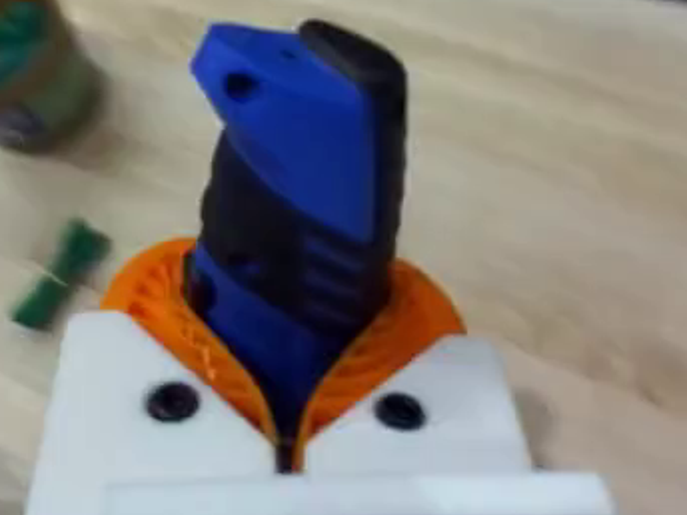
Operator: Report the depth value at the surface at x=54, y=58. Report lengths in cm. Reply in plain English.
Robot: The surface at x=54, y=58 sits 57.3 centimetres from the camera.
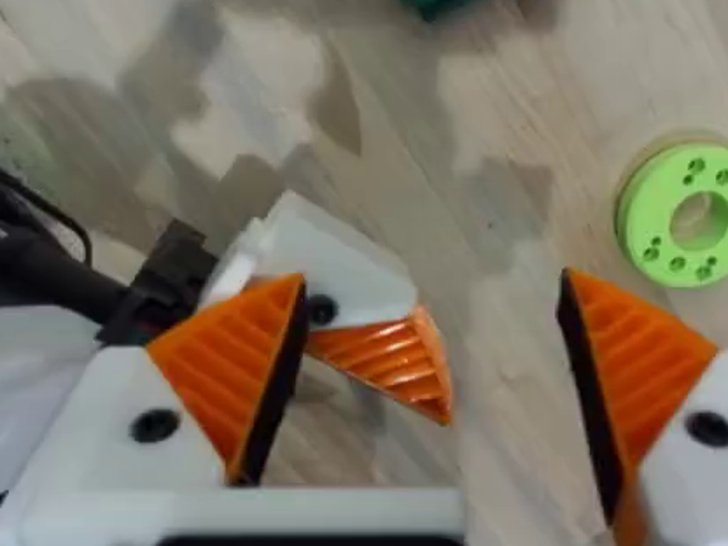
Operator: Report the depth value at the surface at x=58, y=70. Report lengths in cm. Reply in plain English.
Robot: The surface at x=58, y=70 sits 34.6 centimetres from the camera.
